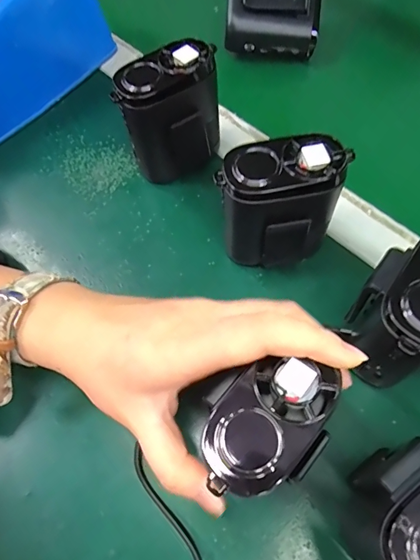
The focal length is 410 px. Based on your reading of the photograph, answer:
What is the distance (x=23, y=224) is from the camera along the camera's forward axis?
0.32 meters

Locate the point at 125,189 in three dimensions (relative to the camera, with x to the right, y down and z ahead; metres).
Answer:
(-0.067, -0.071, 0.322)

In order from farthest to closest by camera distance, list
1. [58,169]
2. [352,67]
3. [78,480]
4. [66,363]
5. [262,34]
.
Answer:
[352,67]
[262,34]
[58,169]
[78,480]
[66,363]

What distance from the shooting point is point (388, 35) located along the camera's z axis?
3.483ft

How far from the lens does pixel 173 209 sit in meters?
0.31

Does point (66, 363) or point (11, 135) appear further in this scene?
point (11, 135)

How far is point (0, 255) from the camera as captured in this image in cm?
26.1

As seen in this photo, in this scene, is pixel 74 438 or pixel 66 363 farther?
pixel 74 438

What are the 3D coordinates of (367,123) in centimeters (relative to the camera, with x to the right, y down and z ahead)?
(45.9, -45.5, 119.1)

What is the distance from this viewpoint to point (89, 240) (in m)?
0.30

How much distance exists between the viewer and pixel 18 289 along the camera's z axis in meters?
0.21

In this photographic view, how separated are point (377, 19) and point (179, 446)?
1221mm

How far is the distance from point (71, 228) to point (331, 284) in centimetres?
19.5

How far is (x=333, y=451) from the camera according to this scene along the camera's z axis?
0.754ft

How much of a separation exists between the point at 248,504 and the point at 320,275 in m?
0.15

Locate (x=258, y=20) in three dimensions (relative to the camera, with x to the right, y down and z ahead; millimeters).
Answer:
(43, -231, 365)

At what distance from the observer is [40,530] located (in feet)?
0.73

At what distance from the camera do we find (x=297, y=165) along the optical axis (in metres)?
0.22

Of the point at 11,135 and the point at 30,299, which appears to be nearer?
the point at 30,299

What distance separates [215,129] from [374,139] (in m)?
1.07

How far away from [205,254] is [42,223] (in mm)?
133

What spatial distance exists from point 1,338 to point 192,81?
0.615ft

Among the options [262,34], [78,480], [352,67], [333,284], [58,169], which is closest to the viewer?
[78,480]
